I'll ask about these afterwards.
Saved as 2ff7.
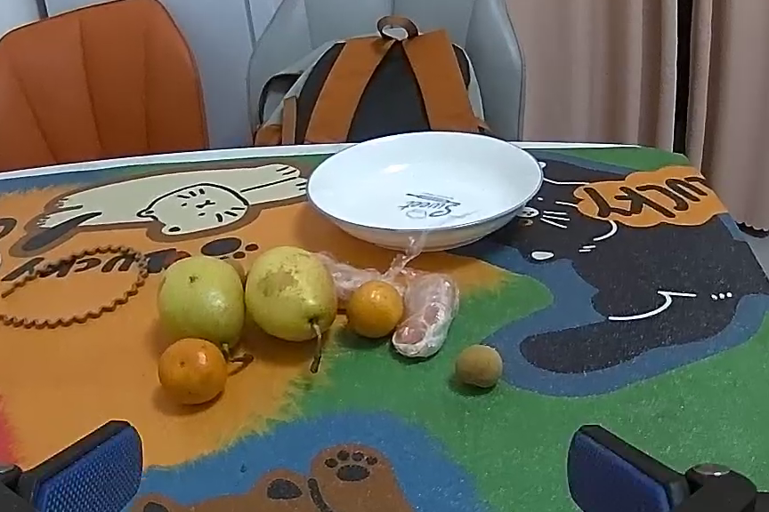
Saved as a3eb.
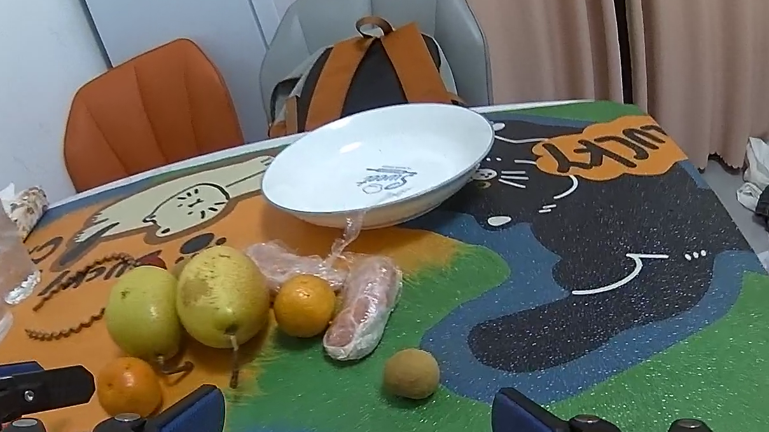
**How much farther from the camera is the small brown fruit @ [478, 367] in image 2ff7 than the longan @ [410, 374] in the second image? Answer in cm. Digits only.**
16.0

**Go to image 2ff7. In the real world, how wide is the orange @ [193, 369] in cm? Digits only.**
4.5

